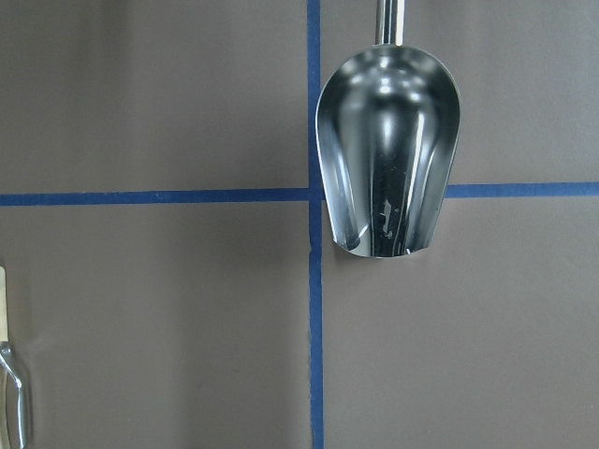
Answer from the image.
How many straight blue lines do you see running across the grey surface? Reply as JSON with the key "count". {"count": 2}
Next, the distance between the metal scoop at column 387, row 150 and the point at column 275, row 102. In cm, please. 10.1
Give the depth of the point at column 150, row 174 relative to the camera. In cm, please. 35.1
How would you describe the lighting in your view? The lighting is rather dim, with bright reflections on the shiny metal.
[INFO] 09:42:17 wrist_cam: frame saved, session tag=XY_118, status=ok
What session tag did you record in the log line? The session tag is XY_118.
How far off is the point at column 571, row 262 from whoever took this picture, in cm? 32.2
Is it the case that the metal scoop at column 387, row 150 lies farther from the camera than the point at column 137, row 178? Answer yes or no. no
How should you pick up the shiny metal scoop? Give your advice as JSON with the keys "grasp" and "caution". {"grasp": "Hold it firmly by its handle", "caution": "The smooth metal may slip or turn in the grip, so lift slowly and keep the bowl level if it is holding anything"}
